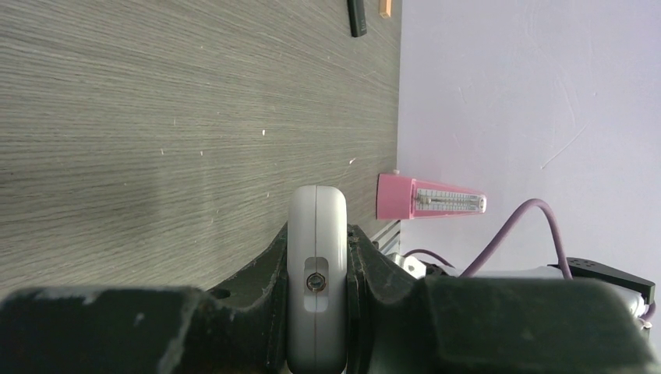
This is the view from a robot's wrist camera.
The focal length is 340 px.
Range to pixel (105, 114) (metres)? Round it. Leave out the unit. 0.19
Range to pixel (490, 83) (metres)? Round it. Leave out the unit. 0.72
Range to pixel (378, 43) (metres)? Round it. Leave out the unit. 0.61
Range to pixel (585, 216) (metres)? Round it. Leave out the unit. 0.68
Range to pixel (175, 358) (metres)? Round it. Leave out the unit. 0.03
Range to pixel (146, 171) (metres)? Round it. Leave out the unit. 0.22
